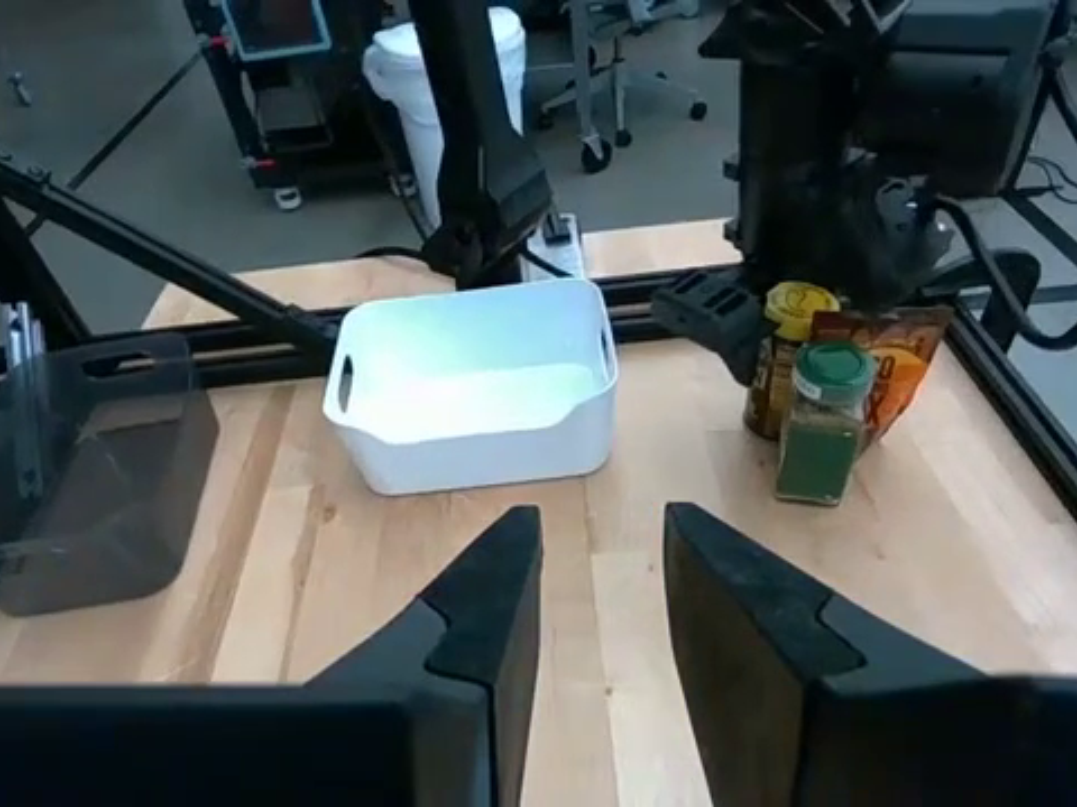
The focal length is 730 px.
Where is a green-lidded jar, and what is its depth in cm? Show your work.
Position in the image: (833, 373)
Endpoints: (786, 416), (864, 429)
Apparent size = √((864 − 786)² + (429 − 416)²) = 79 px
Real size ≈ 4.5 cm
Depth = focal length × real size ÷ apparent size = 730 × 4.5 ÷ 79 = 41.6 cm
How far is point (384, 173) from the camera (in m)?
2.733
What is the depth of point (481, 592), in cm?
7.5
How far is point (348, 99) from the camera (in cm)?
263.8
